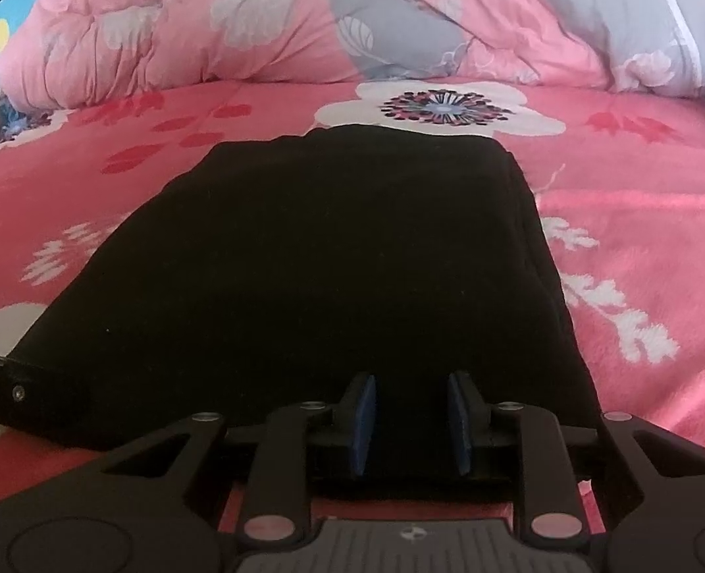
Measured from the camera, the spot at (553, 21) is 0.48m away.
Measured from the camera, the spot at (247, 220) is 0.24m away.
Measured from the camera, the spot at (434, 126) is 0.43m away.
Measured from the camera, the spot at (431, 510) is 0.12m away.
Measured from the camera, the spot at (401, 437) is 0.13m away.
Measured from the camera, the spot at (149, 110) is 0.55m away.
